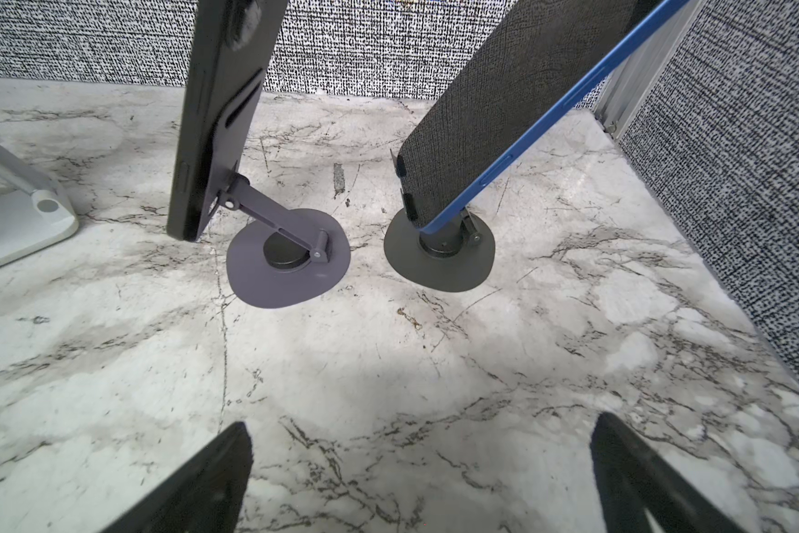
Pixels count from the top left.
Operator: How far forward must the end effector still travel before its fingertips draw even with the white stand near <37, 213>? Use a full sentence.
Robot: To be level with the white stand near <37, 213>, the gripper must still advance 137 millimeters.
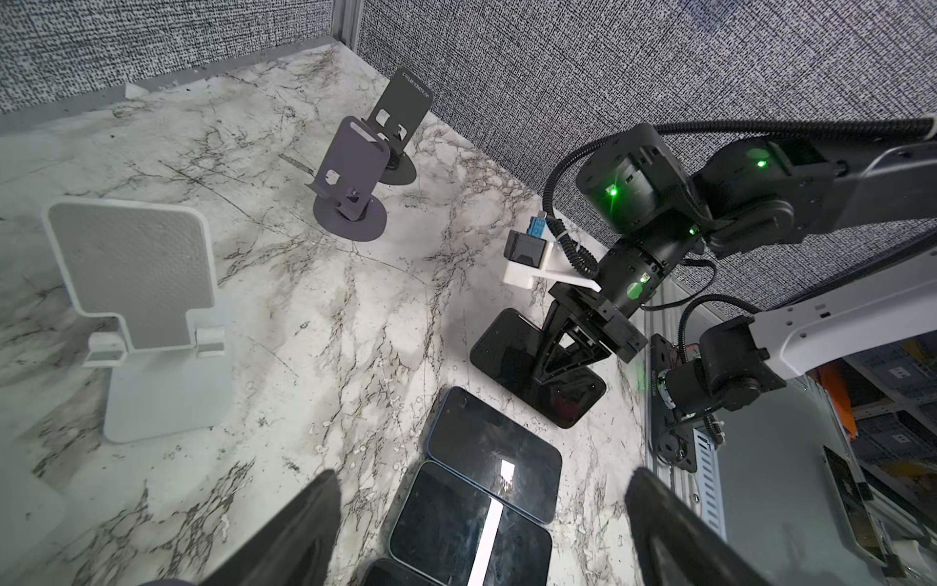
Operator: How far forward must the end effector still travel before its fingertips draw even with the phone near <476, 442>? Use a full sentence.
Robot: To be level with the phone near <476, 442>, the gripper must still advance 167 millimeters.
